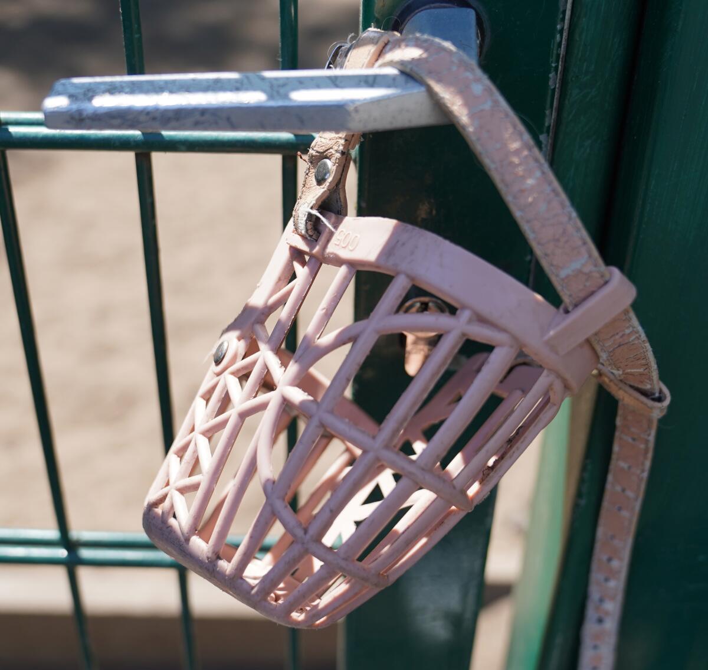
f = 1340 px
How far is the cracked leather strap @ (335, 149) from me, looking through this camera (cm)? Answer: 38.6 cm
How far is the leather strap @ (566, 279) from me, looking through this camera (cm)? Answer: 35.8 cm
How far is the strap buckle @ (633, 394) from me, looking through this camera (cm)? Answer: 39.3 cm
How far is the silver door handle @ (262, 95) from me, looking through this camera (cm)? Answer: 34.3 cm
What is the longest dimension of the strap buckle @ (633, 394) (cm)? Answer: 2.4 cm
length the silver door handle @ (262, 95) please
[cm] Answer: 11.2 cm
